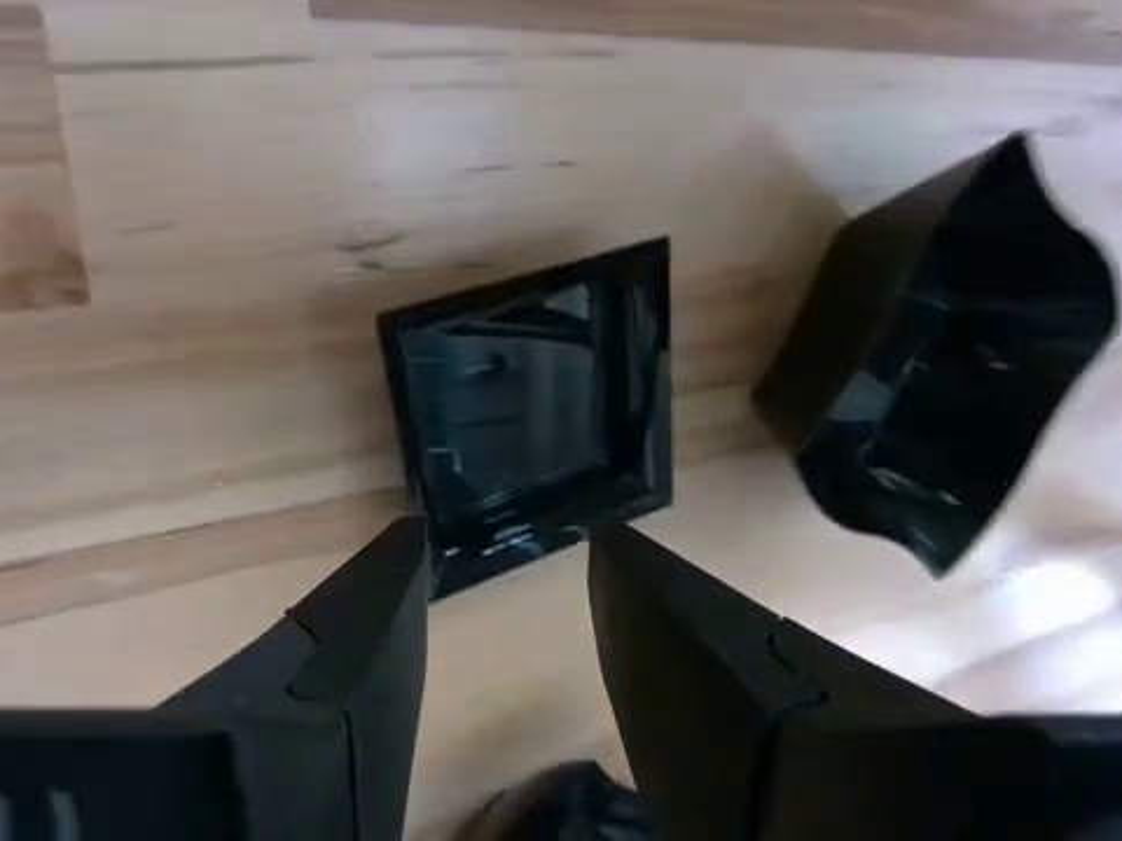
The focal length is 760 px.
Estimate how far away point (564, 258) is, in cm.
16.3
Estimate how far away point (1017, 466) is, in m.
0.198
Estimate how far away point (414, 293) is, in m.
0.151
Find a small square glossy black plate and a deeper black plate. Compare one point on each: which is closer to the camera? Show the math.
Small square glossy black plate: at (531, 409), depth ≈ 15.6 cm
Deeper black plate: at (936, 351), depth ≈ 20.7 cm
Comparison: 15.6 < 20.7
Answer: small square glossy black plate
